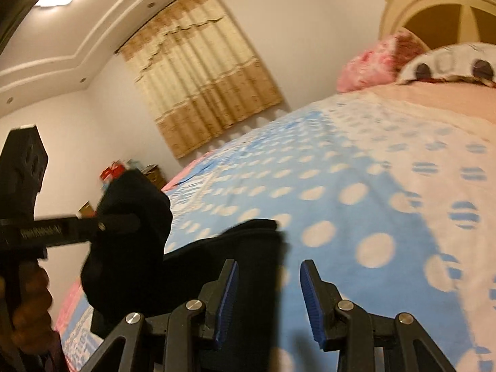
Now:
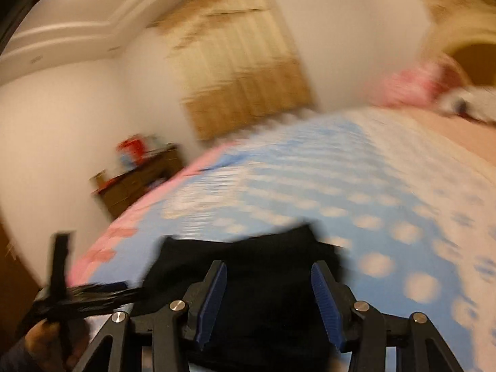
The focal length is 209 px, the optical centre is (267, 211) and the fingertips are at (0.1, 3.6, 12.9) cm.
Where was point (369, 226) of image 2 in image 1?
[316, 197]
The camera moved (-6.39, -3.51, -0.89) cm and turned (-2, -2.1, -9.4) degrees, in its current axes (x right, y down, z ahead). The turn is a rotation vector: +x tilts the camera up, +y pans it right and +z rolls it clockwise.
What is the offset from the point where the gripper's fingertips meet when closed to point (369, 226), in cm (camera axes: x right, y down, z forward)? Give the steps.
Same point in image 1: (316, 197)
Lens distortion: too large to triangulate
Estimated depth ≈ 24.9 cm
Right of the camera ≈ 13.4 cm
Down from the camera ≈ 2.0 cm
From the fingertips = (right, down, depth) − fingertips = (13.4, 2.0, 24.9) − (0.1, 3.6, 12.9) = (13.3, -1.6, 12.0) cm
Between the fingers? no
